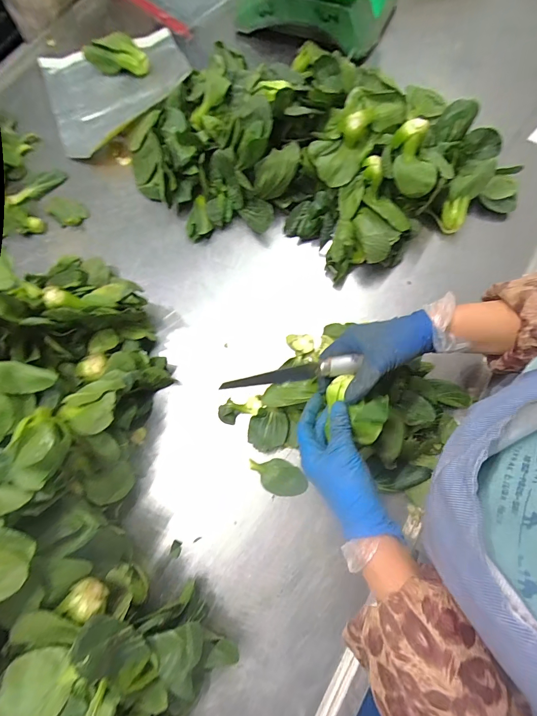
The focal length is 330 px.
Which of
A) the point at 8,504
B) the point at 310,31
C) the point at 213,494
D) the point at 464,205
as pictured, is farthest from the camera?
the point at 310,31

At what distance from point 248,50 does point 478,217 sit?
0.567 m

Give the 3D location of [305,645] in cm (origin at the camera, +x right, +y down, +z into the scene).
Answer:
(4.2, 33.2, 38.4)

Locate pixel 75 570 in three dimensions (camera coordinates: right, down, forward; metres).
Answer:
(-0.183, 0.201, 0.315)

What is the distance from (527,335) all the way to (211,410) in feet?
1.241

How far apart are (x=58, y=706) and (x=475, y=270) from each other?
697 millimetres

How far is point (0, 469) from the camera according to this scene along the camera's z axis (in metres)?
0.303

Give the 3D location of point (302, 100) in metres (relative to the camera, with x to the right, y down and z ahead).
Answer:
(0.050, -0.373, 0.482)

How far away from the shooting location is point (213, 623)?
0.393 meters

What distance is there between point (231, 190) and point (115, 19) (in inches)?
21.80

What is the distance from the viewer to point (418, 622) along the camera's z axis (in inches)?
9.76

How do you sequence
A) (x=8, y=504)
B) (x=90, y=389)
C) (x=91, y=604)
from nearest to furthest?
(x=8, y=504), (x=91, y=604), (x=90, y=389)

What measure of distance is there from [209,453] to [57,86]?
0.764 meters

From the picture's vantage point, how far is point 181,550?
41.9cm

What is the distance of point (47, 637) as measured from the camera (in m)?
0.302

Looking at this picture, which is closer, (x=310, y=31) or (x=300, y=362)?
(x=300, y=362)

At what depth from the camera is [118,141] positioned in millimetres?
620

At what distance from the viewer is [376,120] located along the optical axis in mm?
471

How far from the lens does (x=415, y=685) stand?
228mm

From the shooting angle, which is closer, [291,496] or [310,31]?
[291,496]

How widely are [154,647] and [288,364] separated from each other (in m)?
0.334

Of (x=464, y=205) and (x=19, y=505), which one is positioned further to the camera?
(x=464, y=205)

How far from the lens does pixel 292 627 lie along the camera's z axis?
389 mm
